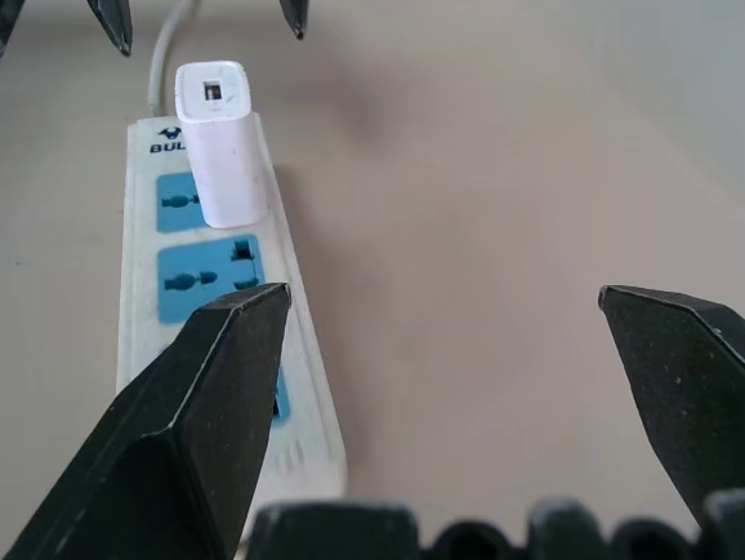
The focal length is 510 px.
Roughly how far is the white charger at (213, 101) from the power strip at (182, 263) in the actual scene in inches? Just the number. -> 2.3
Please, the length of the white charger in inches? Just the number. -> 2.4
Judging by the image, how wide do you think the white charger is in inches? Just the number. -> 0.9
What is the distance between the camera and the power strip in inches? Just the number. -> 7.1
